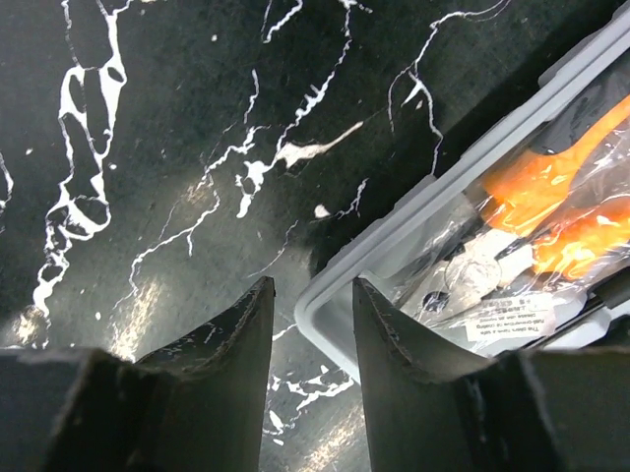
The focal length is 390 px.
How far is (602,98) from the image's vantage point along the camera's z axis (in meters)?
0.106

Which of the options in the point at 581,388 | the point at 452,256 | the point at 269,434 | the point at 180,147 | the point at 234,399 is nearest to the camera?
the point at 581,388

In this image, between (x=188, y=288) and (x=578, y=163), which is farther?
(x=188, y=288)

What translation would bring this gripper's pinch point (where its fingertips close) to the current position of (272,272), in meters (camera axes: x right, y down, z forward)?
(-0.019, -0.005, 0.026)

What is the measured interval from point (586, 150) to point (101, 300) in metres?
0.214

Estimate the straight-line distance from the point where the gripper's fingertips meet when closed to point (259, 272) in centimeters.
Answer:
3.7

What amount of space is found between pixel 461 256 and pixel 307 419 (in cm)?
13.1

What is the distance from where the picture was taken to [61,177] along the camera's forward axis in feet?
0.559

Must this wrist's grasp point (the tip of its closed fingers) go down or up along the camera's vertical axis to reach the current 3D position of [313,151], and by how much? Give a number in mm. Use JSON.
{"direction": "up", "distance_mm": 54}

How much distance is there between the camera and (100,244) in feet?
0.596

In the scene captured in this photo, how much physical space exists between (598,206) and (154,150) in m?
0.163

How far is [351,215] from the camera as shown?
6.28 inches

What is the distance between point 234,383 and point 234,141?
0.105m

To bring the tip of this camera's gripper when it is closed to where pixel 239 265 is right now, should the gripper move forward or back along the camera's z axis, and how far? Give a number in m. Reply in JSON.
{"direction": "forward", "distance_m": 0.027}

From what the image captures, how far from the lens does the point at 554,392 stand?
32mm

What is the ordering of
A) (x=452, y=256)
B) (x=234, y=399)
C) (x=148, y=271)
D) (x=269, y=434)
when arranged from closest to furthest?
(x=234, y=399) < (x=452, y=256) < (x=148, y=271) < (x=269, y=434)

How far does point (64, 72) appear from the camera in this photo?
0.152 metres

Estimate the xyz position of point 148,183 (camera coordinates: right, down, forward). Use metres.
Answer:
(-0.074, -0.025, 0.166)

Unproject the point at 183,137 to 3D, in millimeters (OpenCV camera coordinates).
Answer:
(-55, -42, 156)

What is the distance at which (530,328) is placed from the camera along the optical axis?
14.1 cm

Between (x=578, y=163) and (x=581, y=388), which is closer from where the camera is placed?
(x=581, y=388)

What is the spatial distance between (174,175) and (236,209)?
30 mm

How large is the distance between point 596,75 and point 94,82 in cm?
17.2

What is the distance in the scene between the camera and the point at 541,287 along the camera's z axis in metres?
0.134

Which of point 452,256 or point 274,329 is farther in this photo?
point 274,329

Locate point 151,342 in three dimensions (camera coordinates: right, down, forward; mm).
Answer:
(-89, 54, 202)

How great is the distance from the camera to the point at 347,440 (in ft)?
0.691
